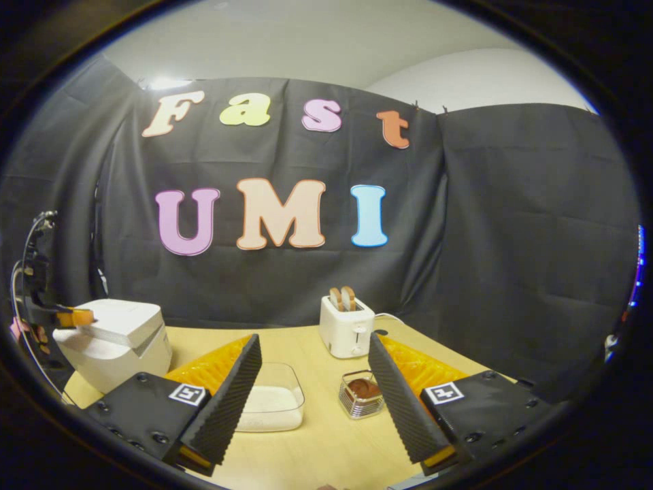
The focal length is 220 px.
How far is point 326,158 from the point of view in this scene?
2.956 feet

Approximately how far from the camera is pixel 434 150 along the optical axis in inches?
42.24

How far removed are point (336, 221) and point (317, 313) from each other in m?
0.45

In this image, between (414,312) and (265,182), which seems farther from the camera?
(414,312)

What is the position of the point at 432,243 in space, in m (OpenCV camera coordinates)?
(0.531, -0.009, 0.999)

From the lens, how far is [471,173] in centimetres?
91.6

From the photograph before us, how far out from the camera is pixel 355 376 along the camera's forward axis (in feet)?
1.25

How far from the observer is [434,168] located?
3.374 feet

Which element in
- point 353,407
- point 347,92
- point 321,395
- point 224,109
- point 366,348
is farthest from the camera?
point 347,92

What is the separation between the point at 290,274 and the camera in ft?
2.79

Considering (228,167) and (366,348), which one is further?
(228,167)

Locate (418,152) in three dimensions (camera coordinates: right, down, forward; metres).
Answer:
(0.524, -0.597, 1.056)

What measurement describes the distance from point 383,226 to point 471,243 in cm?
46.2

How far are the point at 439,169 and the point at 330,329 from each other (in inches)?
42.64

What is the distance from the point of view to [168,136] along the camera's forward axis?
2.058ft

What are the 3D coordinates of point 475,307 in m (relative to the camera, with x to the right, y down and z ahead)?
(0.725, 0.338, 0.840)

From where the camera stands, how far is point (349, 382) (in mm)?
344

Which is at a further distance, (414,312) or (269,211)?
(414,312)

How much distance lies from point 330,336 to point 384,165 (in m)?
0.89

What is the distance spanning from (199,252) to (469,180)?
4.368 feet

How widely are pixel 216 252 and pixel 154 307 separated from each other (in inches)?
16.03

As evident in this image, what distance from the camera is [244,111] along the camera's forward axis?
0.75m

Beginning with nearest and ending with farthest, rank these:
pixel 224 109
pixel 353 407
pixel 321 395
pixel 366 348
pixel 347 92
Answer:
pixel 353 407 → pixel 321 395 → pixel 366 348 → pixel 224 109 → pixel 347 92
